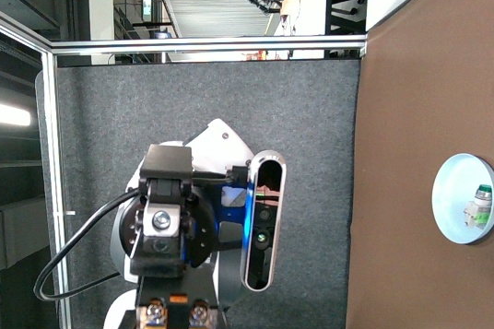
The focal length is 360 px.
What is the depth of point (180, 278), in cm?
16.1
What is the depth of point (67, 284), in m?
1.481
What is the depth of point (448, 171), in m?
0.767
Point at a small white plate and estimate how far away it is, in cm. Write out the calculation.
Location: (462, 173)
Edges: (463, 153), (463, 243)
Span in the image = 243 - 153 = 90 px
Real span ~ 18.6 cm
Distance = focal length * real span / span in the image = 360 * 18.6 / 90 = 74.4 cm
